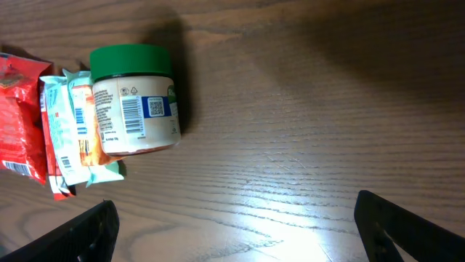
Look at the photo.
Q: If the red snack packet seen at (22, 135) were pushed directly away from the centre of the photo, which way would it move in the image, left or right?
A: left
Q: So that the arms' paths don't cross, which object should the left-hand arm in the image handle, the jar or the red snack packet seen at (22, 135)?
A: the red snack packet
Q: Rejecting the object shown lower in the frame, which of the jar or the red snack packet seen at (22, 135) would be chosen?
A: the jar
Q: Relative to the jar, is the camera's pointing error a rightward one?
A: yes
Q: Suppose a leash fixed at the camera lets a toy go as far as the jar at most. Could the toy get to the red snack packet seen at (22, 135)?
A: no
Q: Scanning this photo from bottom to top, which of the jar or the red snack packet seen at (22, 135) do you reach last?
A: the jar
